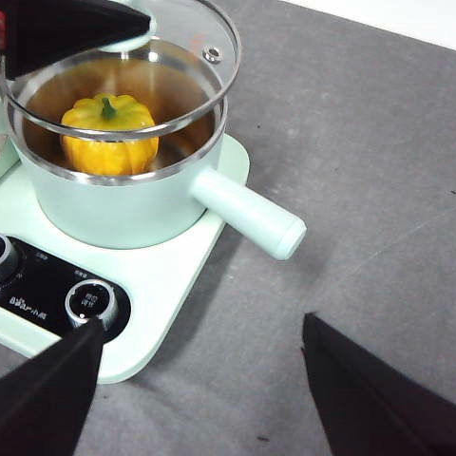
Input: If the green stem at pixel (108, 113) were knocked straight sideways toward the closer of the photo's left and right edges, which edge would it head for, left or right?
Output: left
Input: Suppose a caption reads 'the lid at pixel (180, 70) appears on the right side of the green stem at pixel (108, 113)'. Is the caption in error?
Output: no
